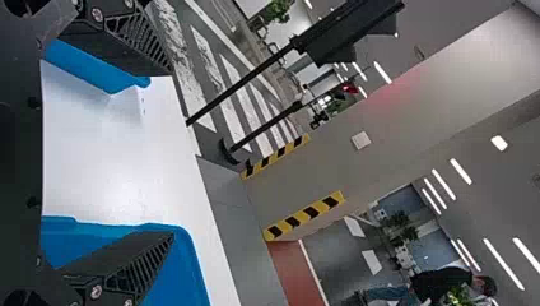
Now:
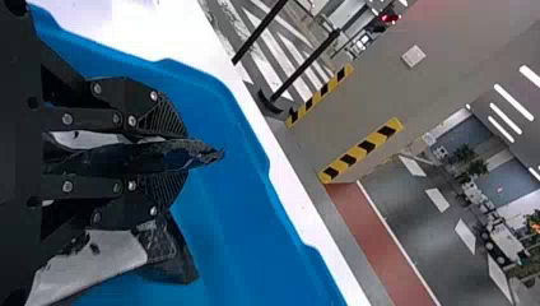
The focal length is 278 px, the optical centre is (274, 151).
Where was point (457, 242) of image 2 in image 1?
out of view
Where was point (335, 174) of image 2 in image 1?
[279, 233]
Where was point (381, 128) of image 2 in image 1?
[326, 198]
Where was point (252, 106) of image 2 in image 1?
[209, 215]
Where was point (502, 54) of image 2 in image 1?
[428, 154]
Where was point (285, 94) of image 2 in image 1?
[246, 146]
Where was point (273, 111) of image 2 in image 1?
[230, 162]
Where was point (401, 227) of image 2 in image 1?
[333, 291]
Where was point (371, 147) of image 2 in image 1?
[314, 213]
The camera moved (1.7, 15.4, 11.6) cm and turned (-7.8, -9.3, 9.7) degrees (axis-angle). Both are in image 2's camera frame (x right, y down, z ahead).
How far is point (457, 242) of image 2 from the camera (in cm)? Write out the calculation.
In image 1: out of view, so can't triangulate
Depth by eye ≈ 508.2 cm
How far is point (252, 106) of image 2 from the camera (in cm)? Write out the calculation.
In image 1: (209, 215)
Lens distortion: small
Corrected for the turn = (209, 215) rotated by (7.8, 9.3, -9.7) degrees = (264, 181)
Shift in y = 181 - 106 = 75 px
Pixels from centre = 181 - 151 = 30 px
Depth = (focal length · move down - pixels from centre · move ahead) / shift = (278 · 15.4 - 30 · 11.6) / 75 = (4281.2 - 348) / 75 = 3933.2 / 75 = 52.4 cm
